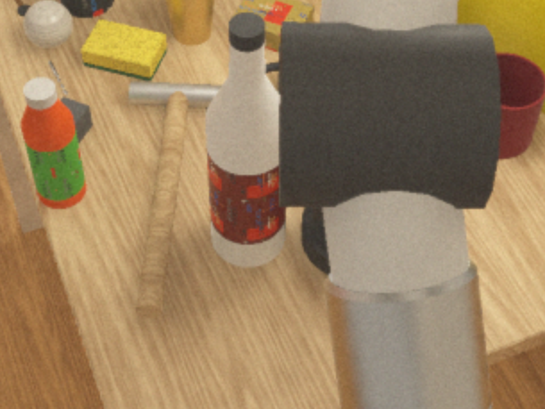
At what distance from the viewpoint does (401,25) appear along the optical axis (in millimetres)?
441

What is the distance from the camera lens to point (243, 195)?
976mm

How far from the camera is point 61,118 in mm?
1022

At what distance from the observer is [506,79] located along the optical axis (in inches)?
46.11

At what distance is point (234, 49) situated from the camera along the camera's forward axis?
85.9cm

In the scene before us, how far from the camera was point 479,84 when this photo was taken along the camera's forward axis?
0.421 meters

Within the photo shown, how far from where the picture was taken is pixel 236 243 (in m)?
1.041

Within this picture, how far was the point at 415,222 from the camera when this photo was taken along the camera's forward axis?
440 mm

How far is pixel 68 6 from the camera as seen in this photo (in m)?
1.268
